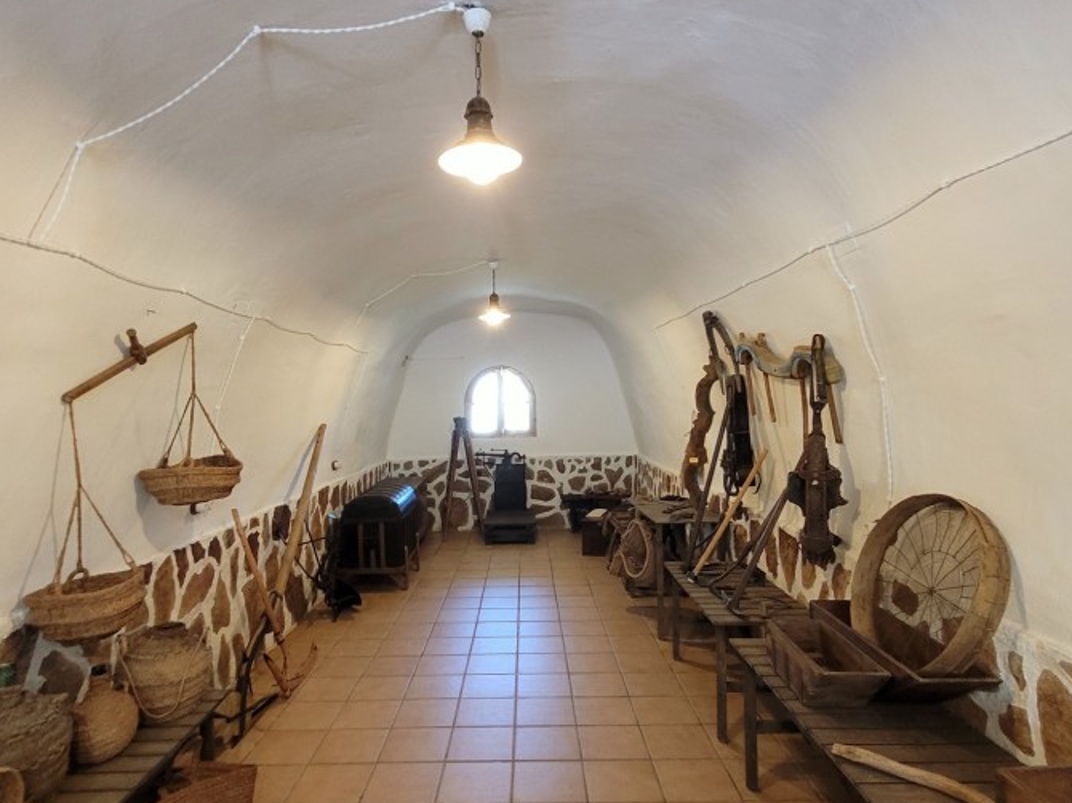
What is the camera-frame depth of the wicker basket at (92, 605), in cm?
217.0
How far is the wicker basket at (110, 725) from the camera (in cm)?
224.2
